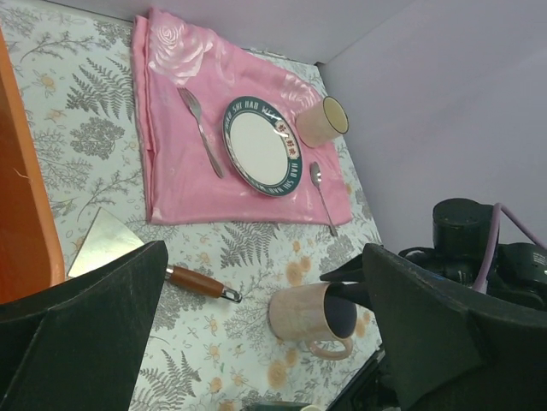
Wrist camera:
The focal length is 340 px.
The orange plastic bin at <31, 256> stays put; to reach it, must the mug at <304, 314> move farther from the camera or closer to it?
Closer.

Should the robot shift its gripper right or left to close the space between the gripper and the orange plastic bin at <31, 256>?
Left.

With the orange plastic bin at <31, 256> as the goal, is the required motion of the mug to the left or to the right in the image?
Left.

